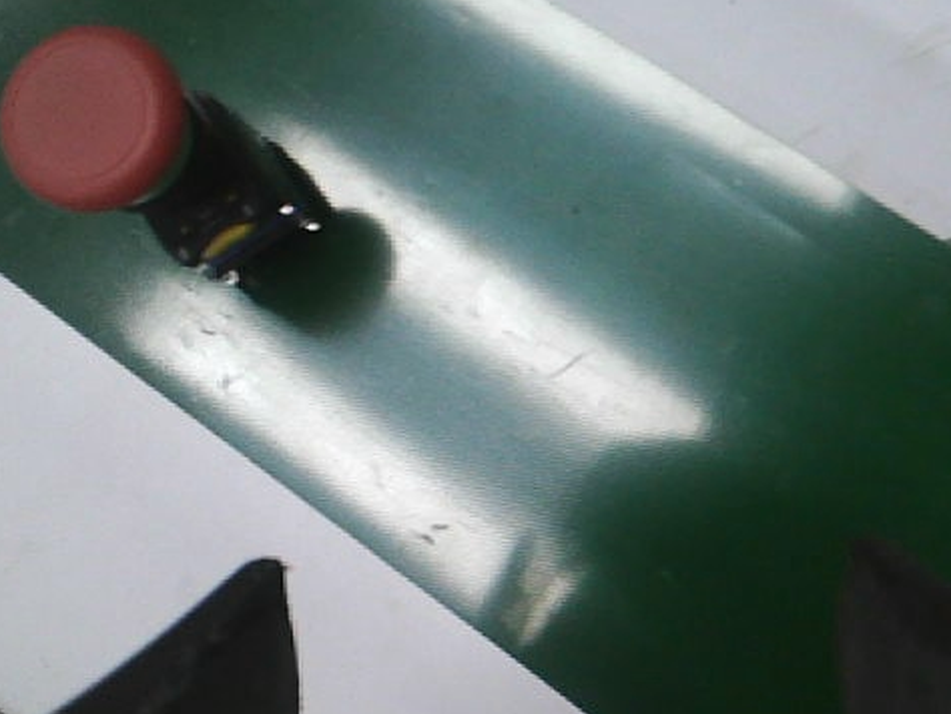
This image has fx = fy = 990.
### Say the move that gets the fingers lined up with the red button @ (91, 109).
left: 3.4 inches, up: 2.0 inches

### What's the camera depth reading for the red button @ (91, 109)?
6.9 inches

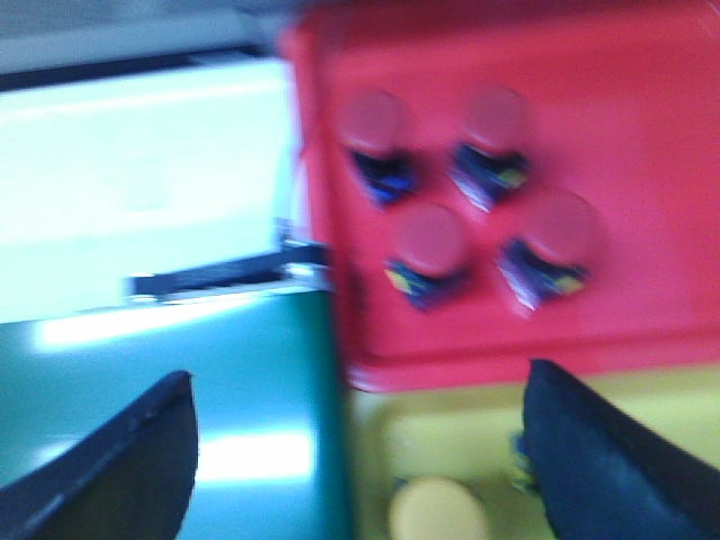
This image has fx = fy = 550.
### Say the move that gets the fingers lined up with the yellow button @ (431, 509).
right: 1.1 inches, down: 4.4 inches

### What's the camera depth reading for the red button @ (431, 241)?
10.8 inches

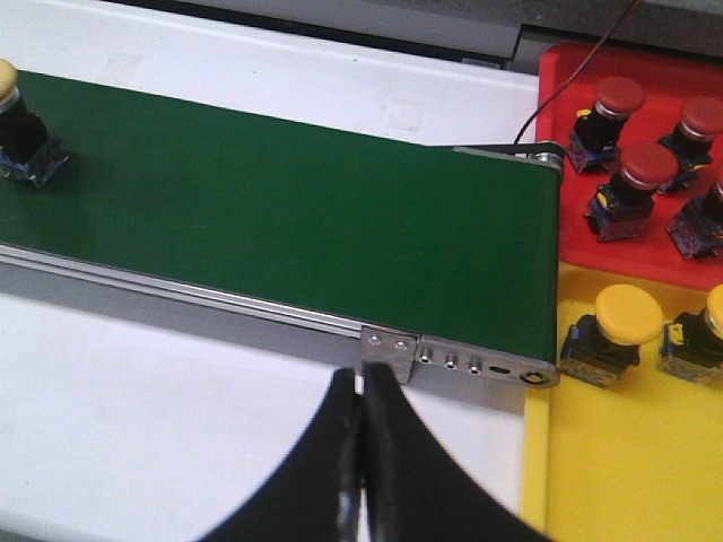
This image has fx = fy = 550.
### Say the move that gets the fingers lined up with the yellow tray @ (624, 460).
right: 6.3 inches, down: 6.6 inches

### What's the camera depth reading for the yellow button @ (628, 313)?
12.5 inches

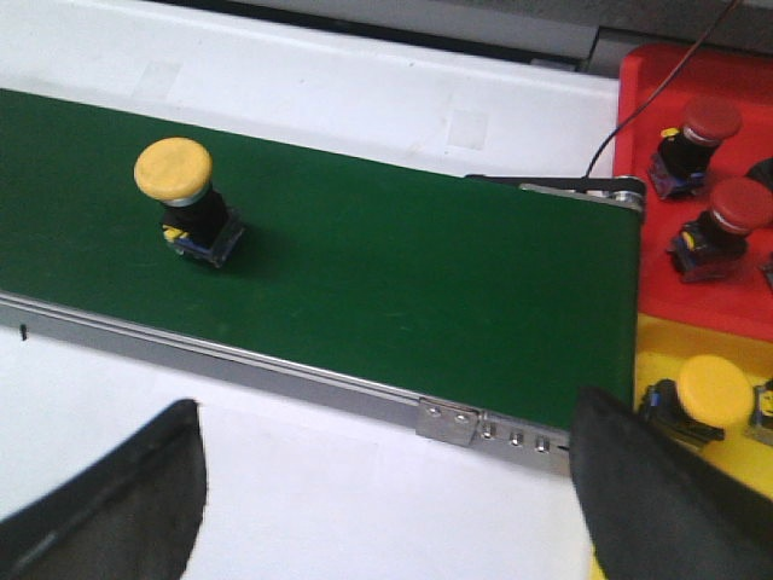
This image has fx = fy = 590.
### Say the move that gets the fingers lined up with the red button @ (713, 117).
right: 8.4 inches, up: 1.2 inches

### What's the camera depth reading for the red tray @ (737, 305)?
16.2 inches

